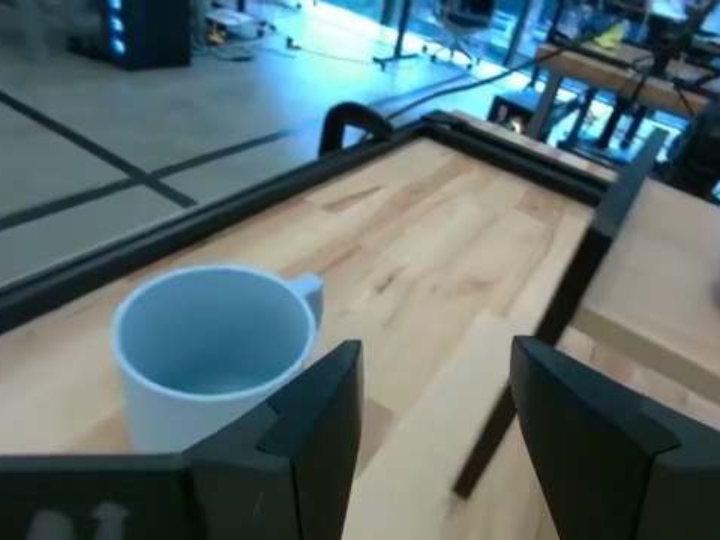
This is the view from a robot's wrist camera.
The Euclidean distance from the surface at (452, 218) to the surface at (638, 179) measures 1.1 ft.
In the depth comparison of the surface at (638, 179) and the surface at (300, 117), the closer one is the surface at (638, 179).
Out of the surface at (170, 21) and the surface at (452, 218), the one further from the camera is the surface at (170, 21).
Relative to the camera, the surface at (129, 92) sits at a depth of 9.0 ft.
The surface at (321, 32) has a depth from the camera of 15.0 ft.
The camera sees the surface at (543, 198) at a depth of 2.1 ft.
